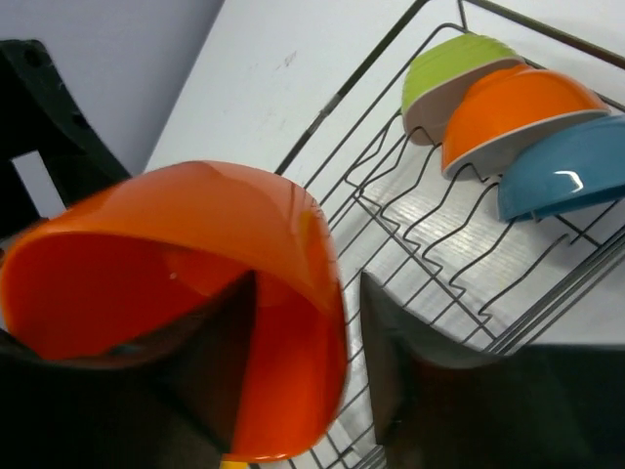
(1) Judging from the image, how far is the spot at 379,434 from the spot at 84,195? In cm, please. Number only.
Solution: 18.0
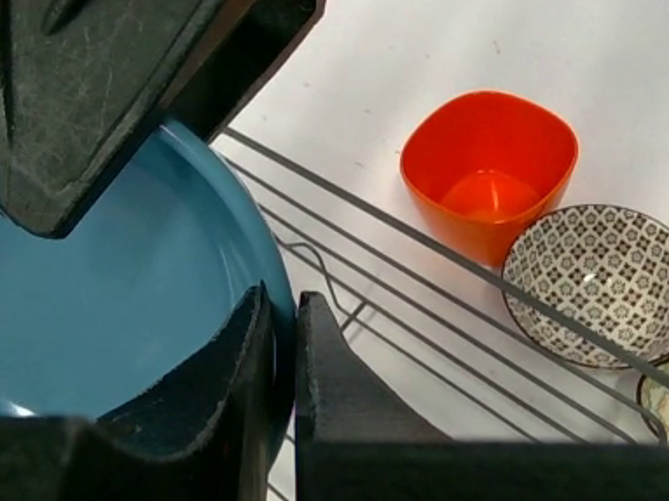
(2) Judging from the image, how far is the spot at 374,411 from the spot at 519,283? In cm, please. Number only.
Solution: 37.6
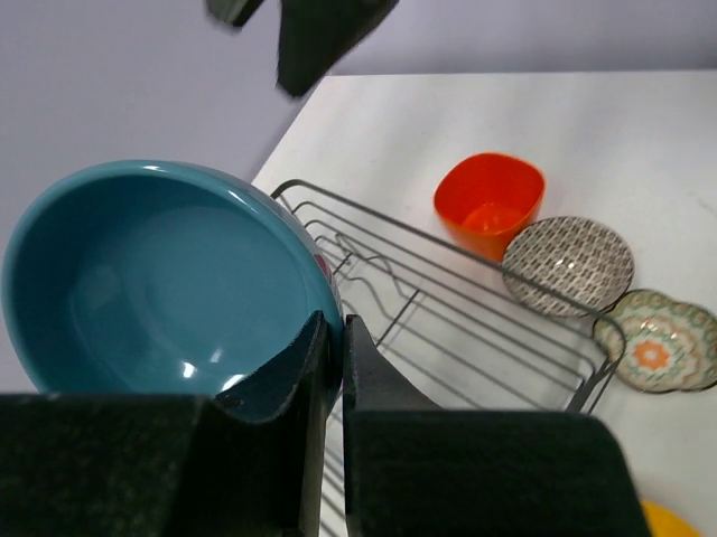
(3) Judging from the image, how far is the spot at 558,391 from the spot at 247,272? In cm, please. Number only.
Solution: 36.2
